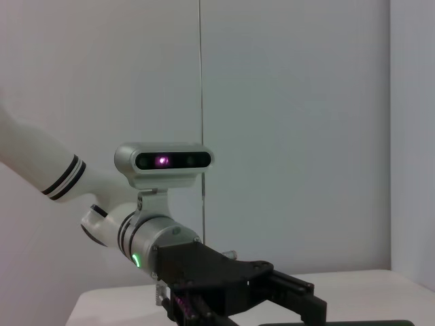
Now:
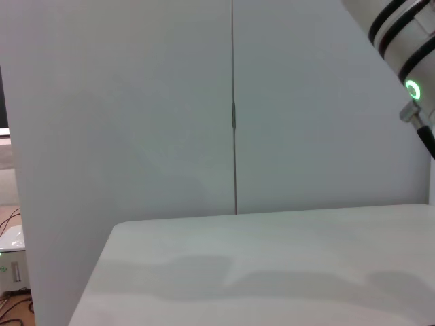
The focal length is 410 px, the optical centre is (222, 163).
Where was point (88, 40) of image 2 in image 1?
[63, 113]
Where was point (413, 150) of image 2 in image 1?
[375, 217]
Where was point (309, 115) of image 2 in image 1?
[275, 183]
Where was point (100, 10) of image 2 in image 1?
[76, 86]
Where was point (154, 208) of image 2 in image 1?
[123, 275]
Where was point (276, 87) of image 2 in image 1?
[243, 157]
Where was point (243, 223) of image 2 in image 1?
hidden
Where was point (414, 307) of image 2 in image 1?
out of view
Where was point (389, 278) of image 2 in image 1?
out of view
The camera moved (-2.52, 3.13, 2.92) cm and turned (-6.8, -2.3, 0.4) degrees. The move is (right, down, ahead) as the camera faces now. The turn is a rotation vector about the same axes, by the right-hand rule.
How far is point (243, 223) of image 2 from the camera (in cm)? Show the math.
Match in image 1: hidden, so can't triangulate
Depth ≈ 71.2 cm
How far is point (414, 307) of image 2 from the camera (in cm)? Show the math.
Match in image 1: out of view, so can't triangulate
Depth ≈ 43.1 cm
